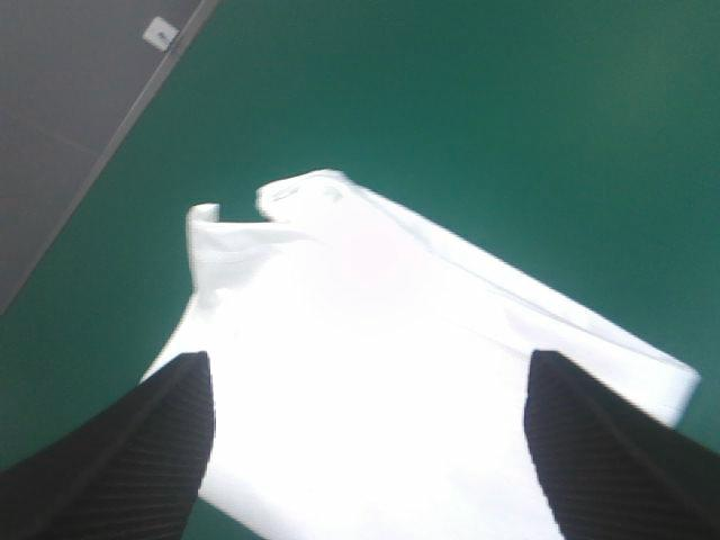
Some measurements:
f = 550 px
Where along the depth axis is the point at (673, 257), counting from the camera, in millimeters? 252mm
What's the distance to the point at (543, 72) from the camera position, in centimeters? 32.4cm
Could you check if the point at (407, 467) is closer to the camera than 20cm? no
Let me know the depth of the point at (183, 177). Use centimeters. 50.9cm
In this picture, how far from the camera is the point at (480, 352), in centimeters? 28.4cm
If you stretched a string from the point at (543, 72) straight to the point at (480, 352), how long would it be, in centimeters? 16.6cm
